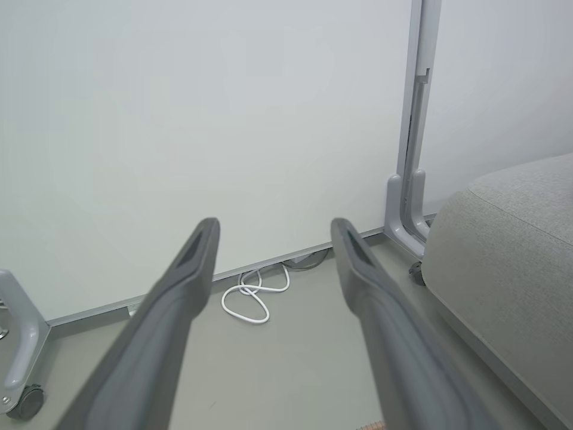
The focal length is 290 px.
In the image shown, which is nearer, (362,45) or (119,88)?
(119,88)

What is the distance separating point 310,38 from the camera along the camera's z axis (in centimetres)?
57.2

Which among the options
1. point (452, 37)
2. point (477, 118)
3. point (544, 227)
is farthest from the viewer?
point (477, 118)

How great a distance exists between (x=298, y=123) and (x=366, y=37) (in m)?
0.228

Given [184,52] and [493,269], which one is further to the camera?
[184,52]

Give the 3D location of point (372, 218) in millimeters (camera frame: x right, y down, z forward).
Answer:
(250, 10, 855)

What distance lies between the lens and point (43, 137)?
50.9 cm

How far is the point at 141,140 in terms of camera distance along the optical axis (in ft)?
1.847

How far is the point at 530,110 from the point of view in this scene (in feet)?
2.784

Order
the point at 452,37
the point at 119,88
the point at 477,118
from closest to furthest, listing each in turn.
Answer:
the point at 119,88 < the point at 452,37 < the point at 477,118

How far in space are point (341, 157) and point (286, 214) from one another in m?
0.199

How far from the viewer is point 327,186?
0.751 metres

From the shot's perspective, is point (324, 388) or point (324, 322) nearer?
point (324, 388)

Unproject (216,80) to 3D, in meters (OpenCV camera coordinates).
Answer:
(-0.134, -0.260, 0.555)

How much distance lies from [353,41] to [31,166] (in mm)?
680

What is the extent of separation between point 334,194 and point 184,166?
37.9 centimetres

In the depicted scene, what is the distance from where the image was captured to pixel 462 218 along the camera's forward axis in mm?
503

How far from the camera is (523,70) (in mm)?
768

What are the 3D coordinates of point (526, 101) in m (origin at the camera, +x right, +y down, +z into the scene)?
(0.701, -0.332, 0.825)

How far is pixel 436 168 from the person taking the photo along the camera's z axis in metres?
0.840

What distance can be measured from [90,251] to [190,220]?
0.224 m

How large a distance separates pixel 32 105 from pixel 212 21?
34.8 cm

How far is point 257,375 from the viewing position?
1.995 feet
